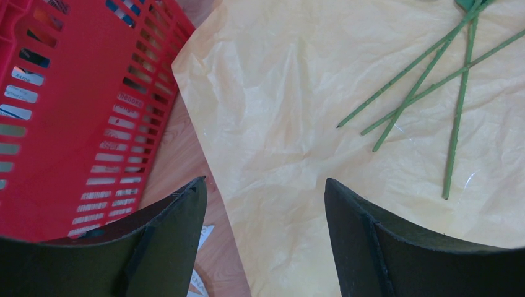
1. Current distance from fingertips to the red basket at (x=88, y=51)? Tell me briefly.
22.8 cm from the fingertips.
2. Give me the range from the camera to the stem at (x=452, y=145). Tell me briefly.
Roughly 28.2 cm.
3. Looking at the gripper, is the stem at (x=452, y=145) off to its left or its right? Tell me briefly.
Hmm, right.
